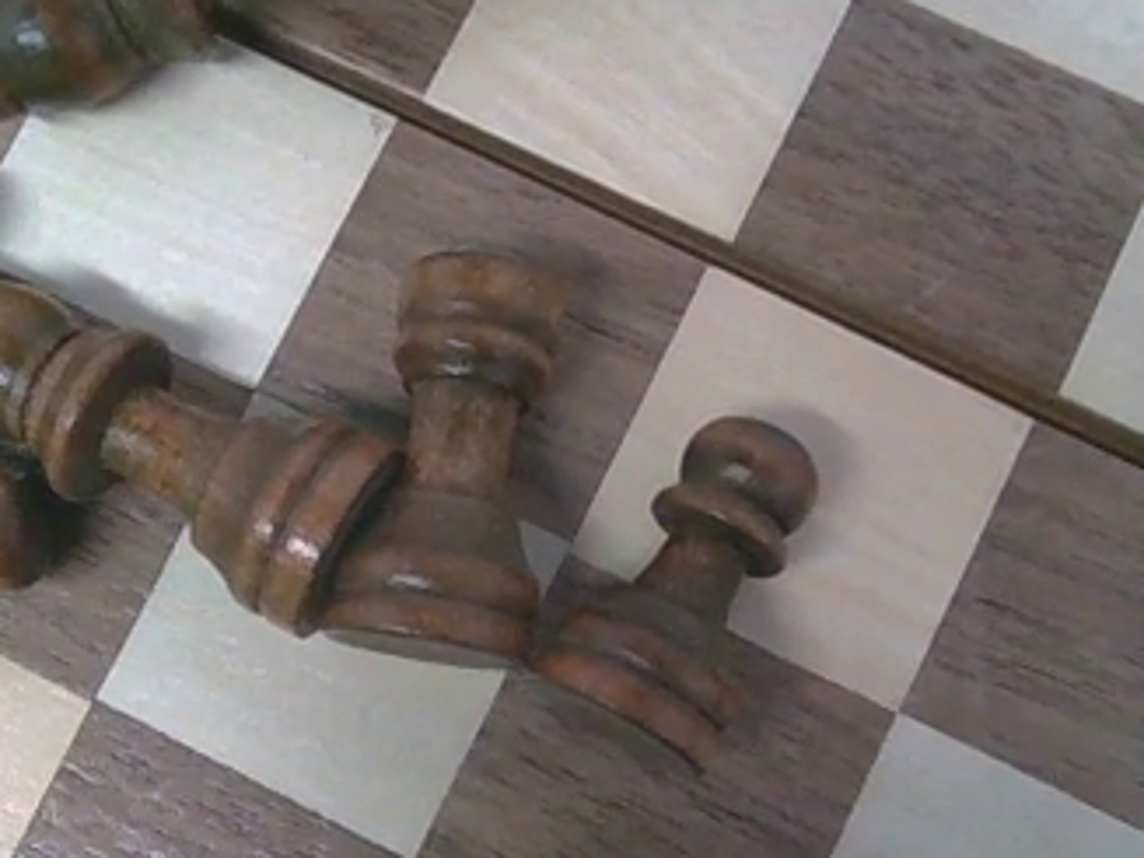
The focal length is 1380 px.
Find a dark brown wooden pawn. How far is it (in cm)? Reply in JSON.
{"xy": [641, 649], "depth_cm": 10.1}
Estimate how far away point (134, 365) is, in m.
0.109
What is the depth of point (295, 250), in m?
0.121
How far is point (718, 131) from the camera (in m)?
0.121
